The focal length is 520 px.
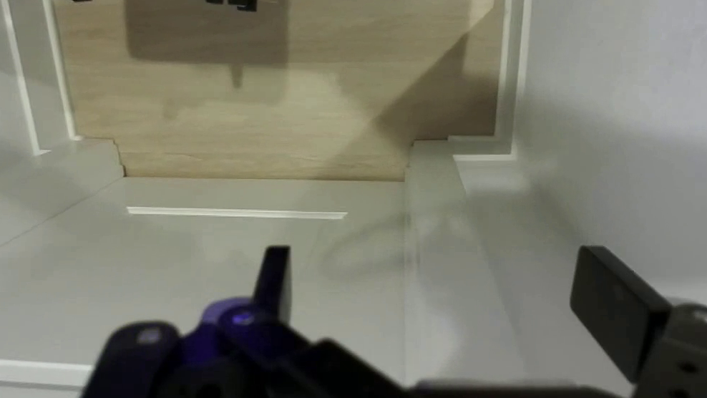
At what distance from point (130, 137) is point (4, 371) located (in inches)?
34.78

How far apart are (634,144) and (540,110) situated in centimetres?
42.8

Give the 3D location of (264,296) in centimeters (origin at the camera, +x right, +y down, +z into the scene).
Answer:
(-2.2, 2.4, 12.6)

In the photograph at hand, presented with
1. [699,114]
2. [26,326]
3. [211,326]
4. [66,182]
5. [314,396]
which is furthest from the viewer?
[66,182]

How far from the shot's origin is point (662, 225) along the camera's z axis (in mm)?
521

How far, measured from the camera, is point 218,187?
135.3 centimetres

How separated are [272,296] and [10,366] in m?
0.694

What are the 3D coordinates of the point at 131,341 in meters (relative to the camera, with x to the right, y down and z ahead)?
(-0.044, 0.028, 0.102)

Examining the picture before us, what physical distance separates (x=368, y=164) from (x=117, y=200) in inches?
24.77

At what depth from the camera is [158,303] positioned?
0.795 meters

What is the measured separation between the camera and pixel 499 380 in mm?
431

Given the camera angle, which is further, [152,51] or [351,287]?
[152,51]

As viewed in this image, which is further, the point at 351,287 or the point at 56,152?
the point at 56,152

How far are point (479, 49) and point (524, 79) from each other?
0.539 feet

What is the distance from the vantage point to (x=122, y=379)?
9.2 cm

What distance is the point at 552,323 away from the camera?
0.542 metres

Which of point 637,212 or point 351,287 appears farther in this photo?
point 351,287

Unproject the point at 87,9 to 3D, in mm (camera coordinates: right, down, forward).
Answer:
(-677, -482, 1317)

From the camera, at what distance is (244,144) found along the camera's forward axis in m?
1.388

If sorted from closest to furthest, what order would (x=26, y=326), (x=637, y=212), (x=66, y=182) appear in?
(x=637, y=212)
(x=26, y=326)
(x=66, y=182)

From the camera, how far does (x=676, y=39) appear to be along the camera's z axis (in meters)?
0.522

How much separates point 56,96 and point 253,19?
588mm

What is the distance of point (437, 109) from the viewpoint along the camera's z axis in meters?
1.314
